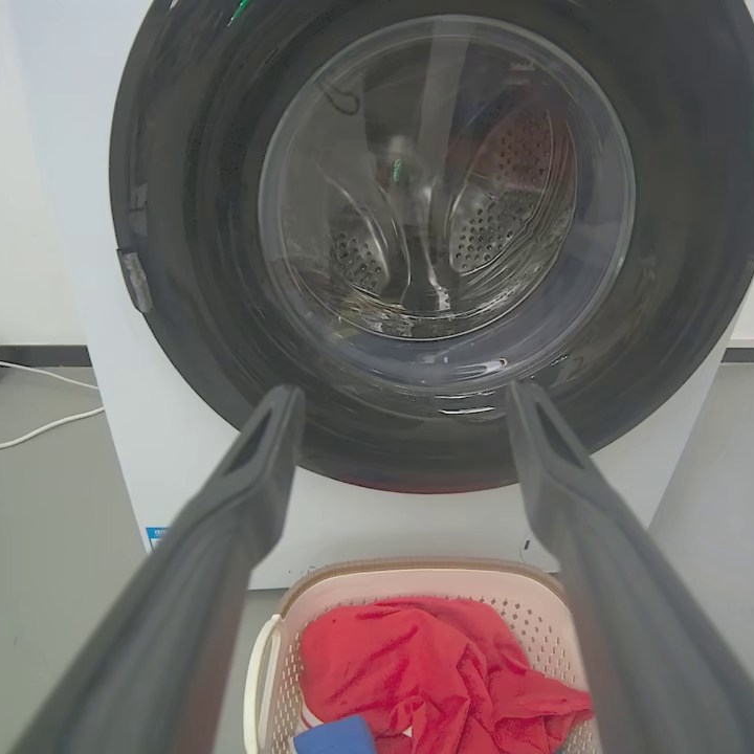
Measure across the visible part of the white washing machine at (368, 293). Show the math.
True span ≈ 54.1 cm
Edge pixels: (72, 293), (743, 293)
Span in the image = 743 − 72 = 671 px
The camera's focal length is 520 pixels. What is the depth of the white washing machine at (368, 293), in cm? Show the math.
Depth = focal length × true span / span in the image = 520 × 54.1 / 671 = 41.9 cm
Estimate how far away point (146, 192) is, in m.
0.354
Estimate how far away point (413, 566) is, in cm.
53.6
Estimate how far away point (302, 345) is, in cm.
45.3
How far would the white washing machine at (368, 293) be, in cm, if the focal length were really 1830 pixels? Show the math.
Depth = focal length × true span / span in the image = 1830 × 54.1 / 671 = 147.5 cm
